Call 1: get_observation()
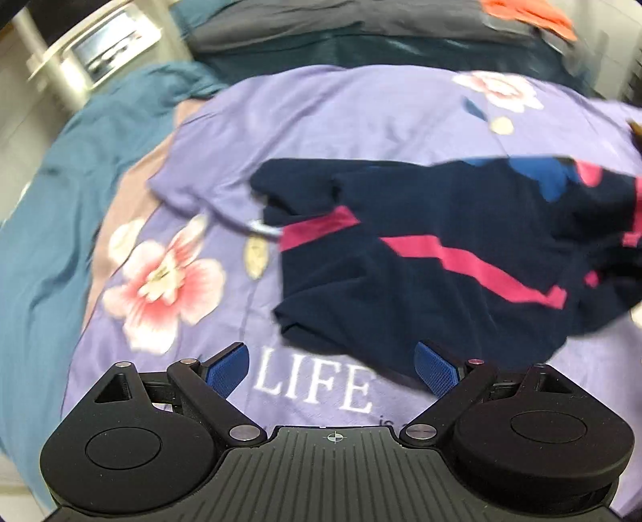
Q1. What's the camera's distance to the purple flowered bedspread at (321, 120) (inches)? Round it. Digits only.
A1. 16

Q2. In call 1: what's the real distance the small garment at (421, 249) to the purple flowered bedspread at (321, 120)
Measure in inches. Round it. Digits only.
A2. 10

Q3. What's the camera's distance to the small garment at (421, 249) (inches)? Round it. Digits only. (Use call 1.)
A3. 12

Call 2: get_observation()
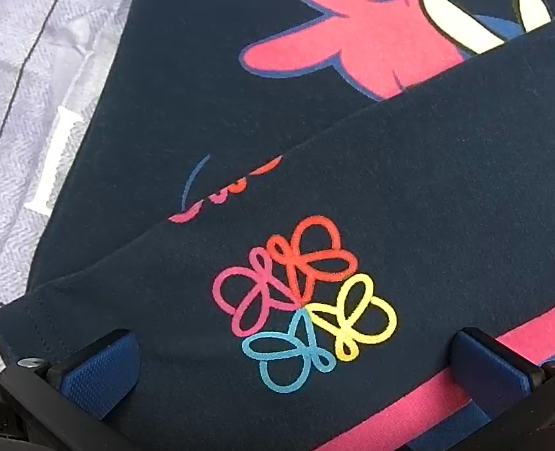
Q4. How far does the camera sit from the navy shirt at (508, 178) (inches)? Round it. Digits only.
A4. 6

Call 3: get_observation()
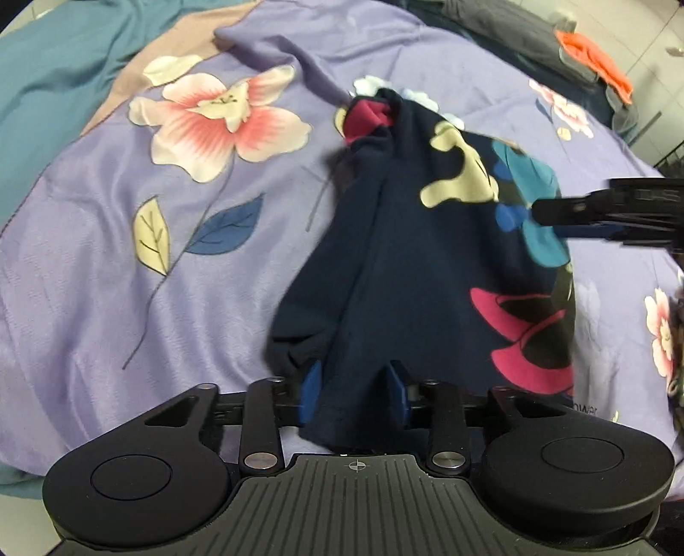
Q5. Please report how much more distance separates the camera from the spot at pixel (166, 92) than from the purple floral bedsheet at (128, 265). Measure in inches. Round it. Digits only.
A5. 2

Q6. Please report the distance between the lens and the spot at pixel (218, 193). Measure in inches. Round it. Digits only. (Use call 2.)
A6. 6

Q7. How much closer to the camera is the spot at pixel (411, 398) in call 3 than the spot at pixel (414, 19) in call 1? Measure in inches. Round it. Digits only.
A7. 20

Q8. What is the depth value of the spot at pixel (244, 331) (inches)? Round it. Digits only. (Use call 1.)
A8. 11

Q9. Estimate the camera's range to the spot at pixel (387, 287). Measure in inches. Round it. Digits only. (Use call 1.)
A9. 11

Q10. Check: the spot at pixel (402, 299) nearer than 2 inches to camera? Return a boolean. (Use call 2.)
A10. false

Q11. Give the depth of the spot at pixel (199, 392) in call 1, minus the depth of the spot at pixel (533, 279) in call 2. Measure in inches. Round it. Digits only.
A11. -3

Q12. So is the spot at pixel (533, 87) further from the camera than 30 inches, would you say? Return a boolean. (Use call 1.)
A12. false

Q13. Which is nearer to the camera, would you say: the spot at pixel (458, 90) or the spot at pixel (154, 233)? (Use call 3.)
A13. spot at pixel (154, 233)

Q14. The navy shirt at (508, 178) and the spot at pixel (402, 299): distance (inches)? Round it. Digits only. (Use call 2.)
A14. 2

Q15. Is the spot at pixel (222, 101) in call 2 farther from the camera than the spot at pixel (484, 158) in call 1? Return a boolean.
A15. false

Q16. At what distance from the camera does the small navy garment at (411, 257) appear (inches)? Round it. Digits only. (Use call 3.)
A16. 7

